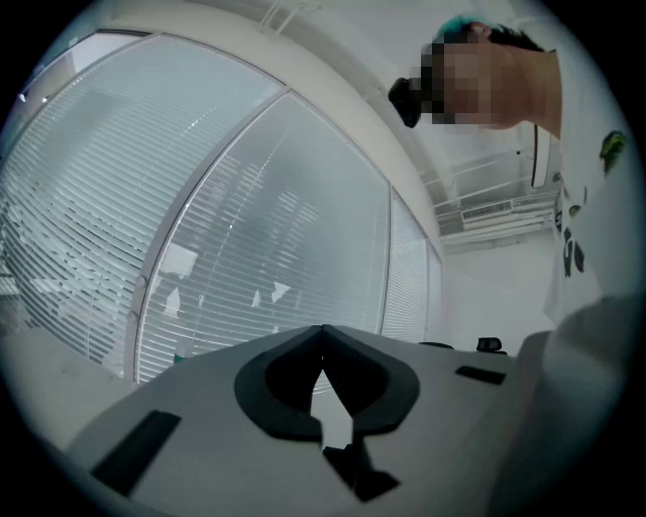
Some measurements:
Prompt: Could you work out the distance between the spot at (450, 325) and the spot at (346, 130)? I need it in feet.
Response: 10.9 feet

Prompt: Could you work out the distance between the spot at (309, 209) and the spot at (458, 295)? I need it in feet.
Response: 10.7 feet

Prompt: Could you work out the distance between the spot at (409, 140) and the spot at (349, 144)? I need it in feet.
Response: 5.2 feet

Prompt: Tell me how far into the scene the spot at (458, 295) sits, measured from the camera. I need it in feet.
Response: 7.5 feet

